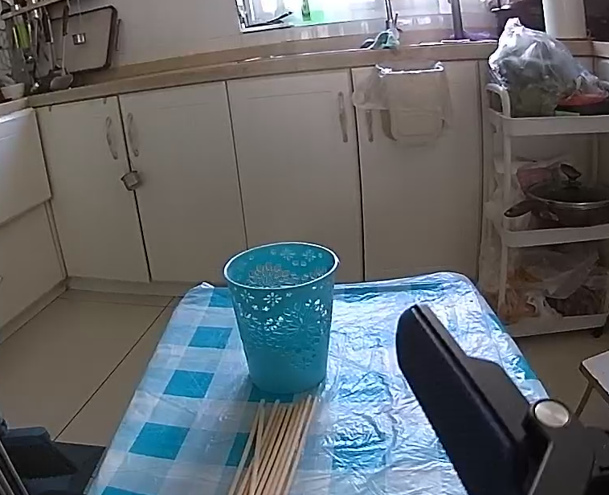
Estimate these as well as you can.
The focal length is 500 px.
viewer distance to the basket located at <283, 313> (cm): 55.0
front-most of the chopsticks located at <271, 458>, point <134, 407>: chopsticks located at <271, 458>
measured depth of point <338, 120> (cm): 137.9
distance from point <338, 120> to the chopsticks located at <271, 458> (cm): 106.7
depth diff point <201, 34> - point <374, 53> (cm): 57.1
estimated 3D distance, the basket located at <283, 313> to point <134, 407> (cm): 22.6
